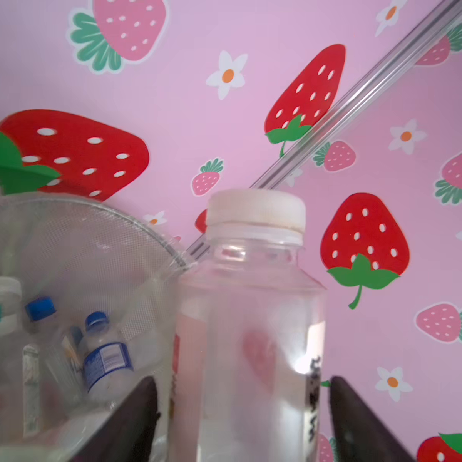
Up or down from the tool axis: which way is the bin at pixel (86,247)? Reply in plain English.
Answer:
Go down.
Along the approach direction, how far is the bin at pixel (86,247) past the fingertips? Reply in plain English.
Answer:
Roughly 242 mm ahead of the tips.
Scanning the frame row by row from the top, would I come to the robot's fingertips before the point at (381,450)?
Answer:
Yes.
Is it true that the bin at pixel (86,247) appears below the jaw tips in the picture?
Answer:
No.
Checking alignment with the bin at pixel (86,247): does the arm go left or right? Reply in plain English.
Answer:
The answer is left.
